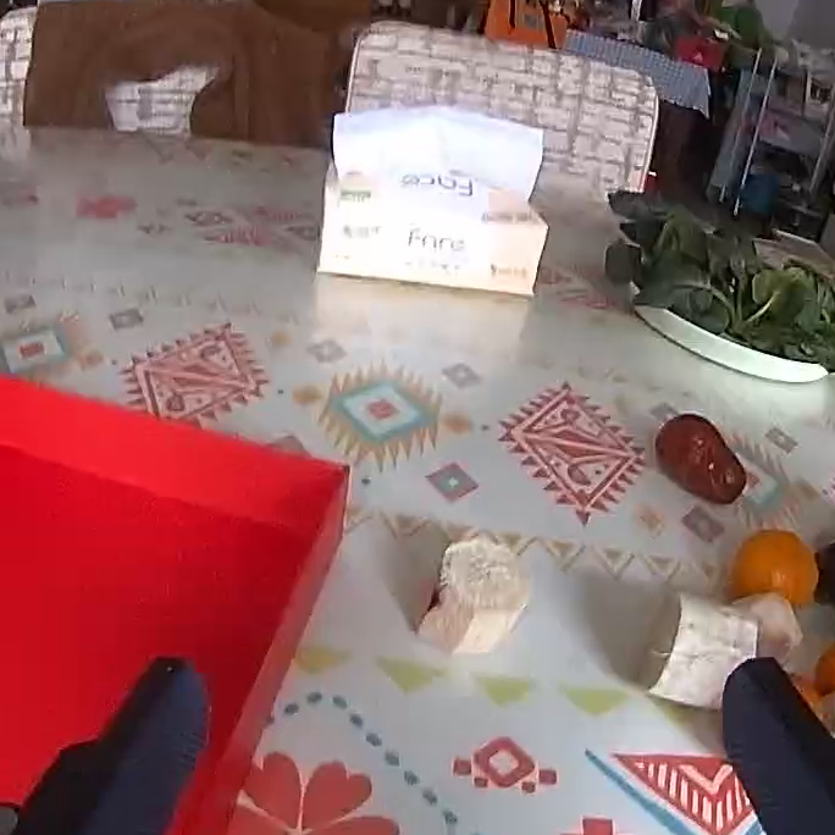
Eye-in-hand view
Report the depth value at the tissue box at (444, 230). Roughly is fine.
44 cm or so.

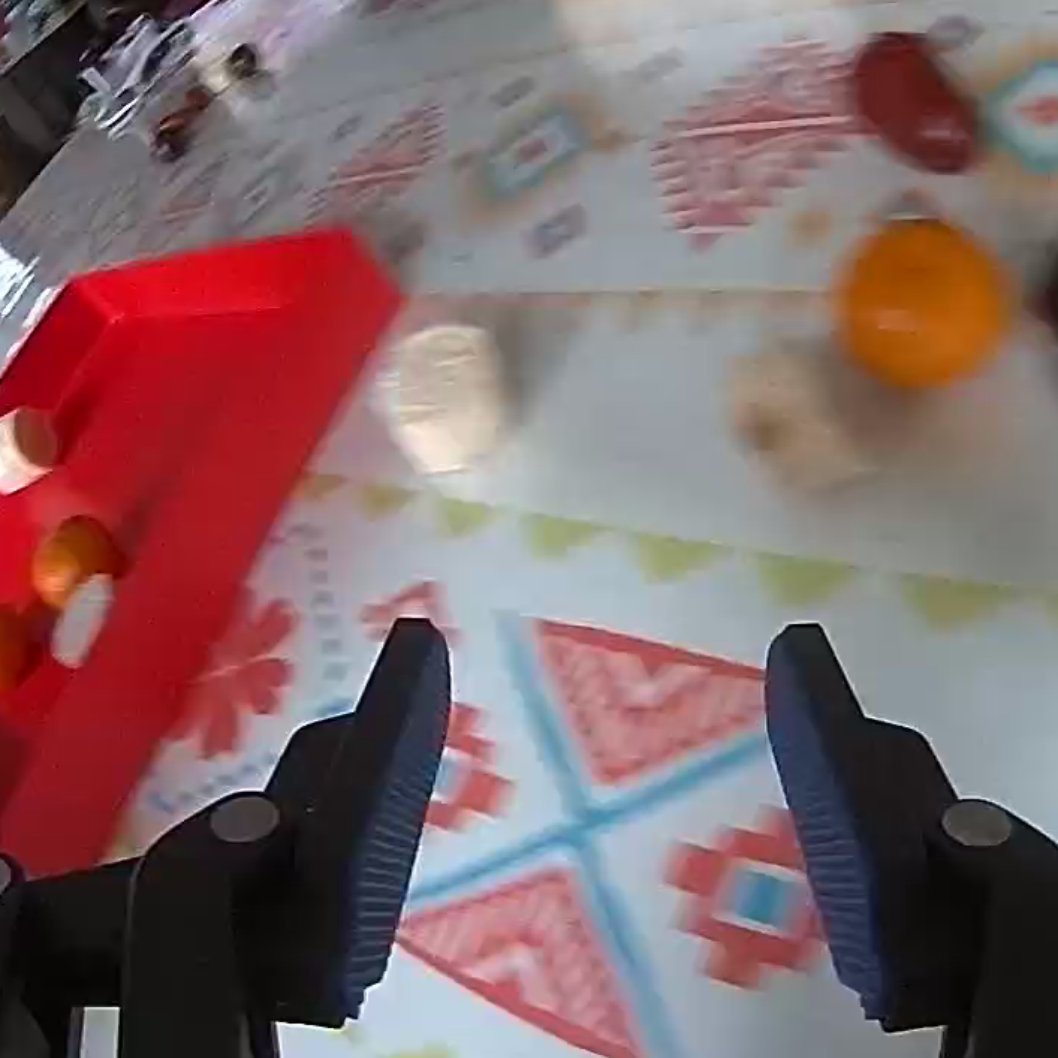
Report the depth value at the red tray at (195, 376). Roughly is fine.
34 cm or so.

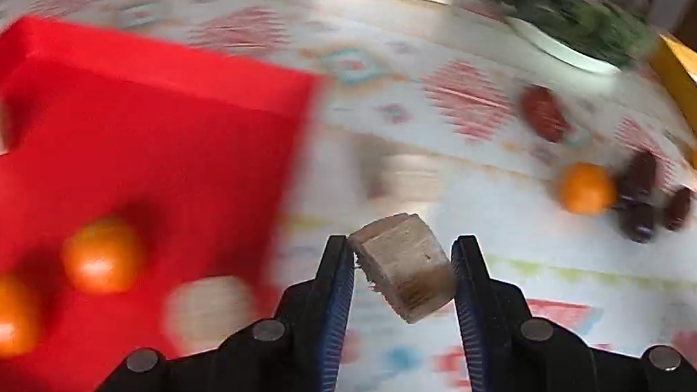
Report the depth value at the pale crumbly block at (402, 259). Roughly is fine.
10 cm or so.

